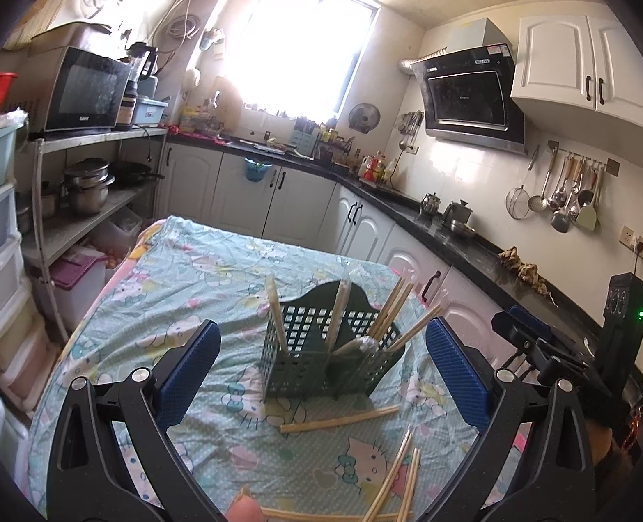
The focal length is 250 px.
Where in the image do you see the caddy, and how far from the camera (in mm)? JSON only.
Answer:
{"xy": [328, 362], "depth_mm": 290}

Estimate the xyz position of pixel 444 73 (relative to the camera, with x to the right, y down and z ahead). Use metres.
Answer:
(0.768, -1.158, 1.114)

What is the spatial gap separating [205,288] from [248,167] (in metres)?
1.223

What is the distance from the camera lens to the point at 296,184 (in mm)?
1701

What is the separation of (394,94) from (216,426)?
266.7cm

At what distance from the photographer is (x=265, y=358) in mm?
314

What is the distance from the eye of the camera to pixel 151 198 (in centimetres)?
141.2

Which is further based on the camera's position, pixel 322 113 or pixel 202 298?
pixel 322 113

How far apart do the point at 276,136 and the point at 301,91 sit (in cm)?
50.5

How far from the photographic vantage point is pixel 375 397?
361 millimetres

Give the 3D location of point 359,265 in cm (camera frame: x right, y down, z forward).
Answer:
(12.0, 1.5, 79.7)

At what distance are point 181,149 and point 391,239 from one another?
1418mm

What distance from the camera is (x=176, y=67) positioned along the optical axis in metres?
1.224

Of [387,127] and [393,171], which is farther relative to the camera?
[387,127]

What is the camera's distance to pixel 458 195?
4.521ft

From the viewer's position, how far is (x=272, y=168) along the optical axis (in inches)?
63.25

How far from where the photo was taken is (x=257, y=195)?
1669 mm

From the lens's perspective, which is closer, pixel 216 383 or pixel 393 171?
pixel 216 383
